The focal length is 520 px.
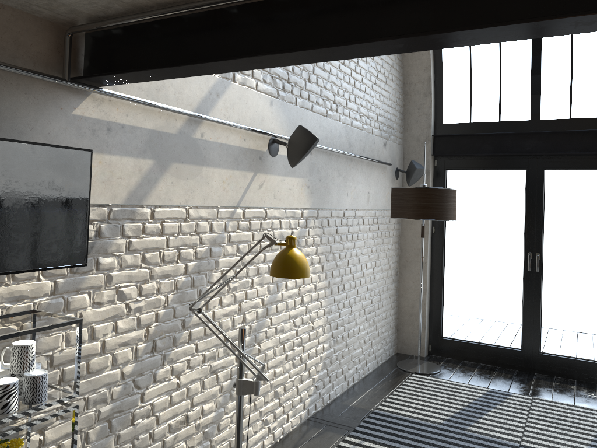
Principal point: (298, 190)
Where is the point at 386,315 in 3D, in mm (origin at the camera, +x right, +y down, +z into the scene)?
(999, 1421, 5874)

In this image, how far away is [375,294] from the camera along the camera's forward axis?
18.2ft

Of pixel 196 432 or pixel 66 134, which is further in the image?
pixel 196 432

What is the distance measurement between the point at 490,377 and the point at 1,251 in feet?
17.0

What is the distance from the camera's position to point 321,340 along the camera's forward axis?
14.5 feet

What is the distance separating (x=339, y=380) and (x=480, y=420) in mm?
1242

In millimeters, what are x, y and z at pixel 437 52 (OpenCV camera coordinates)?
(1649, -1639, 6120)

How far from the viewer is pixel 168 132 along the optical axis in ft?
8.99

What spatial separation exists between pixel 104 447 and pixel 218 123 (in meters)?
1.77

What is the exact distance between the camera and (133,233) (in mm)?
2542

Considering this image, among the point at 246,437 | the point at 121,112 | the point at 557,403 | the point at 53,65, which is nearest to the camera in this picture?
the point at 53,65

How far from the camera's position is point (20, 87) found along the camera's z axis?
6.62 feet

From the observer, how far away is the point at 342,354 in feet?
15.8

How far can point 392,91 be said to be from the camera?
5914 millimetres

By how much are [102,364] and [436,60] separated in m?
5.12

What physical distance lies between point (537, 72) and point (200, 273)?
4.53m

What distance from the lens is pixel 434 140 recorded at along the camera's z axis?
623 centimetres

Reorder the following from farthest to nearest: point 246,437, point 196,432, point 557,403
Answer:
1. point 557,403
2. point 246,437
3. point 196,432

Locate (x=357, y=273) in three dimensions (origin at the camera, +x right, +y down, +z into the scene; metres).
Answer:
(0.58, 0.82, 5.09)

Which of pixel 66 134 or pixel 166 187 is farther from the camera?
pixel 166 187

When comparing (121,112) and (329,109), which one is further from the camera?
(329,109)

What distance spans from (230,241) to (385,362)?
3367 millimetres

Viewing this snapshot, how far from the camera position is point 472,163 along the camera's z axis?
238 inches
